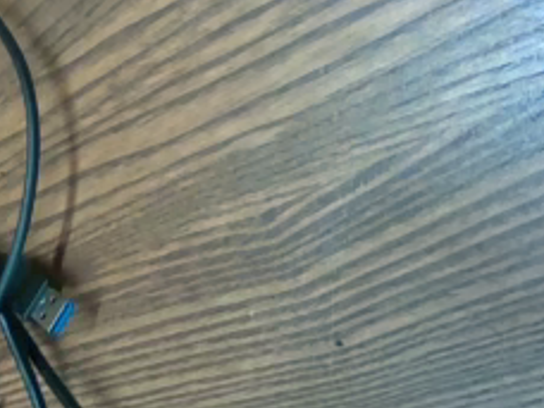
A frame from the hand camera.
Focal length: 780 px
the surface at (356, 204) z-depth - 20.8 cm
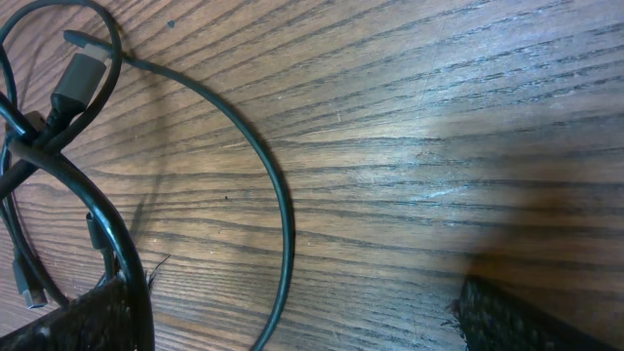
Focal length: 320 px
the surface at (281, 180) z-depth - 12.7 cm
